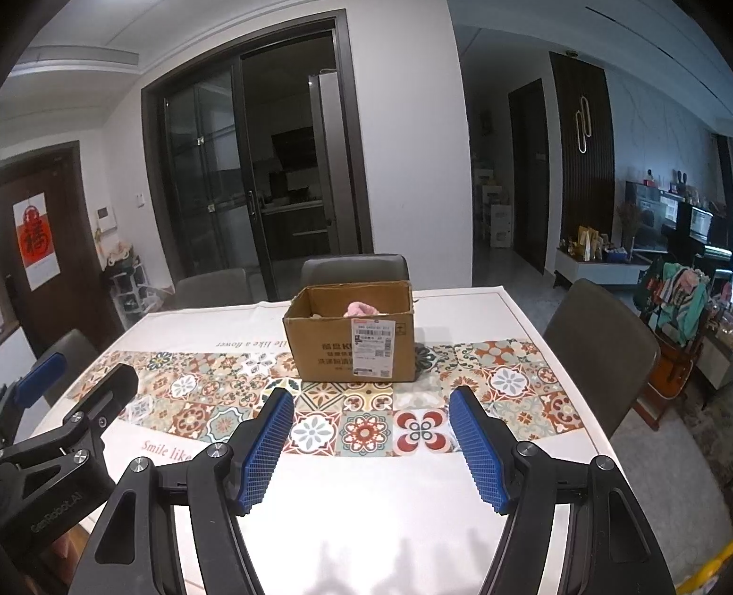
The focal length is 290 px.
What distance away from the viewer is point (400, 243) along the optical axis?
1676 millimetres

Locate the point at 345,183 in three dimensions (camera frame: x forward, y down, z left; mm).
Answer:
(1669, -693, 129)

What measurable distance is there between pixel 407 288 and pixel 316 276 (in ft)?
1.501

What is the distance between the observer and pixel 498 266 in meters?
2.998

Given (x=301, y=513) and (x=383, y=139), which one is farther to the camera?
(x=383, y=139)

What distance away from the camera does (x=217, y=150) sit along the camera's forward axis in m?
1.592

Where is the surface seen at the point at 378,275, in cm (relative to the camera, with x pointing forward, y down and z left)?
(93.8, -7.1, -3.8)

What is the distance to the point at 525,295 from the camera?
7.626 feet

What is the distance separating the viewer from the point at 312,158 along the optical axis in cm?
348.2

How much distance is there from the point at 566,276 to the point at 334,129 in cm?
219.3

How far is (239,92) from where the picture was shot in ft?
4.604

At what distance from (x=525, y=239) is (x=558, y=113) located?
5.461 ft

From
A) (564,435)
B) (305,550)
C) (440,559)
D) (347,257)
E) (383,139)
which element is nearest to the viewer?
(440,559)

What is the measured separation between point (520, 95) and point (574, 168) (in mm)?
1221

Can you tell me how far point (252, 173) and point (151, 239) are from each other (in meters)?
0.995

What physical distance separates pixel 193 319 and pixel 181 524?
2.581 feet

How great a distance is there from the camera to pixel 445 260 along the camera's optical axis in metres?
1.696

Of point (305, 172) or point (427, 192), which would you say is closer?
point (427, 192)

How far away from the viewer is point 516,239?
11.068 feet

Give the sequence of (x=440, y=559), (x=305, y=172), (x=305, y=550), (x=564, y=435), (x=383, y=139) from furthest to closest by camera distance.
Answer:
(x=305, y=172) > (x=383, y=139) > (x=564, y=435) > (x=305, y=550) > (x=440, y=559)

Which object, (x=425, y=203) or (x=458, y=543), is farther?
(x=425, y=203)

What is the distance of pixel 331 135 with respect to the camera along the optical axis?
1.598 m

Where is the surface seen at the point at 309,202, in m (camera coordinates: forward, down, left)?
(3.501, -1.203, 0.720)
